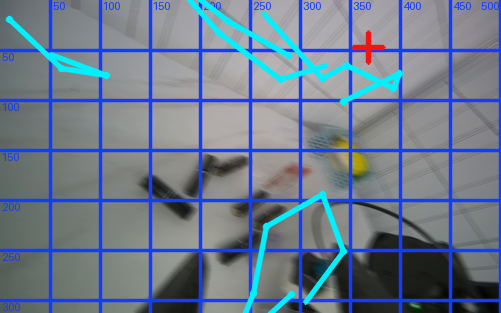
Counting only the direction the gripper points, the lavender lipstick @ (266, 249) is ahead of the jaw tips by 14.7 cm.
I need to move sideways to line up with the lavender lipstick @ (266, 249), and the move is 1.2 cm right.
